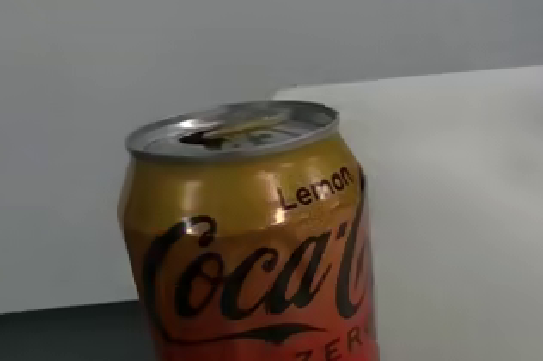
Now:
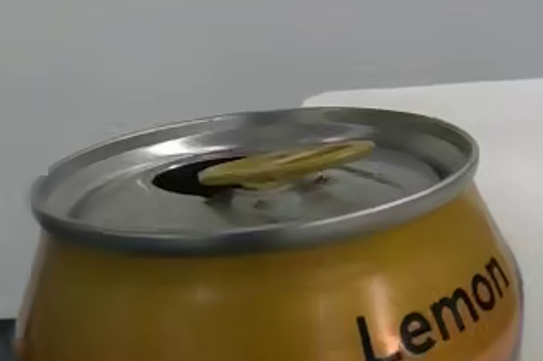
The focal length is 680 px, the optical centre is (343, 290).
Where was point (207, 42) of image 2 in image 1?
[182, 41]
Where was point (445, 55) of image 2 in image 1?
[410, 48]
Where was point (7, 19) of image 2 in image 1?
out of view
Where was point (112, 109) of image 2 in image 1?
[93, 107]
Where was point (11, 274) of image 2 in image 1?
out of view
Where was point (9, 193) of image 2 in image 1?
out of view
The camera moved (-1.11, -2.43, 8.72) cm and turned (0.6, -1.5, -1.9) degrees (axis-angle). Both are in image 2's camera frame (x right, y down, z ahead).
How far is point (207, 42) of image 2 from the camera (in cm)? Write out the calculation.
Same point in image 1: (182, 41)
Lens distortion: small
Corrected for the turn = (182, 41) rotated by (-0.6, 1.5, 1.9) degrees = (209, 46)
Shift in y = 46 - 42 = 4 px, too small to triangulate
Depth ≈ 158.3 cm
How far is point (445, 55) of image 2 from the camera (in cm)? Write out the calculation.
Same point in image 1: (410, 48)
Lens distortion: small
Corrected for the turn = (410, 48) rotated by (-0.6, 1.5, 1.9) degrees = (436, 58)
Shift in x = 436 - 445 = -9 px, too small to triangulate
Depth ≈ 159.2 cm
